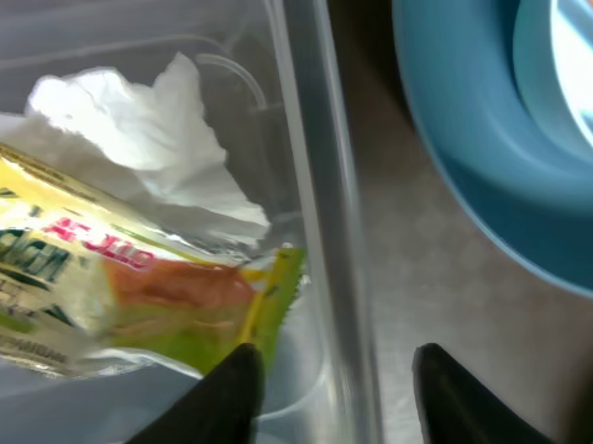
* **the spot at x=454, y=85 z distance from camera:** 5.8 in
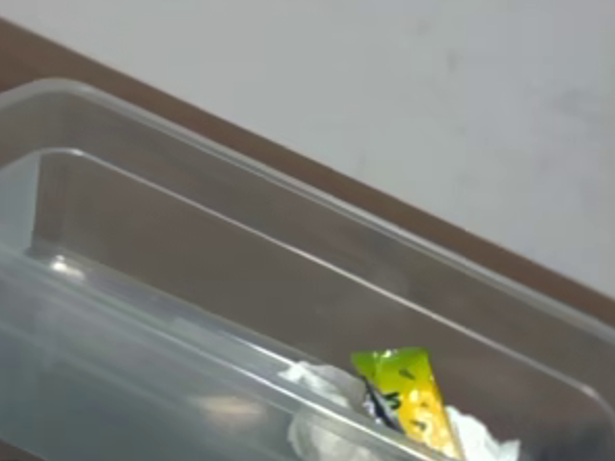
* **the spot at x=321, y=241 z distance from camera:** 12.9 in
